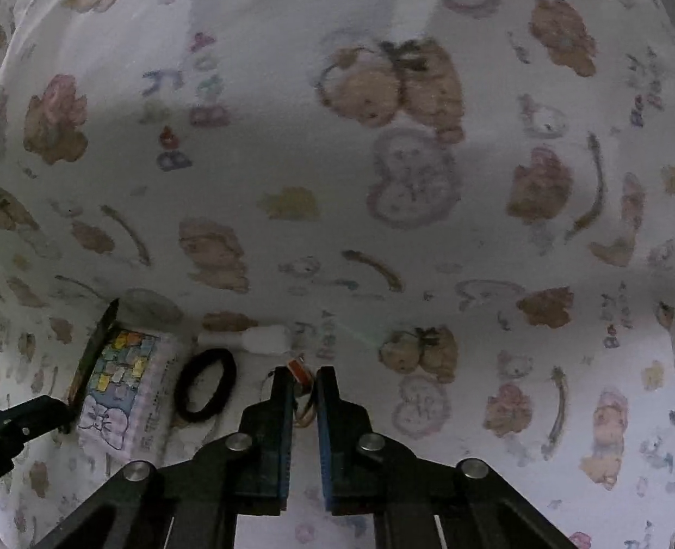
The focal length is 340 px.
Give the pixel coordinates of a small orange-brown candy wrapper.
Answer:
[298,371]

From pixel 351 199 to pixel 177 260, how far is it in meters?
0.069

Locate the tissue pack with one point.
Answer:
(119, 386)

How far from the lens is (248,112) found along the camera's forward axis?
0.066 metres

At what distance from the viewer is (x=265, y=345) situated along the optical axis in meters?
0.146

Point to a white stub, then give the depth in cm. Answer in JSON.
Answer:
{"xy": [268, 339], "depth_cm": 14.6}

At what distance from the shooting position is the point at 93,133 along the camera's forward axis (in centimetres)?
7.0

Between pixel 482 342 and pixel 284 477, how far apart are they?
0.108m

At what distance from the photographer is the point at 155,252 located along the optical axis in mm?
109

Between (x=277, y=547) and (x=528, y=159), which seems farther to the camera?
(x=277, y=547)

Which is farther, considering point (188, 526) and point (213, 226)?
point (213, 226)

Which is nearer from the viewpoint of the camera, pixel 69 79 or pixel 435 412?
pixel 69 79

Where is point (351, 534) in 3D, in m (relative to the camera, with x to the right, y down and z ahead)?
(0.009, 0.105, 0.106)

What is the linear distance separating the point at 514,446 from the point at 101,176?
180 millimetres

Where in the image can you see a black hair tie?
(204, 385)

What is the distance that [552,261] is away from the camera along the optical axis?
0.330 feet

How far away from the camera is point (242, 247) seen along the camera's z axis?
10.5 centimetres

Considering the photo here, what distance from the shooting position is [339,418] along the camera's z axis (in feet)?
0.274

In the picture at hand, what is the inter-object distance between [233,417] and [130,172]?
11.3cm

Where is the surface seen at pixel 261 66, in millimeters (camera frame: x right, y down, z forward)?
(-14, -42, 57)

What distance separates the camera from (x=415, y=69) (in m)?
0.061
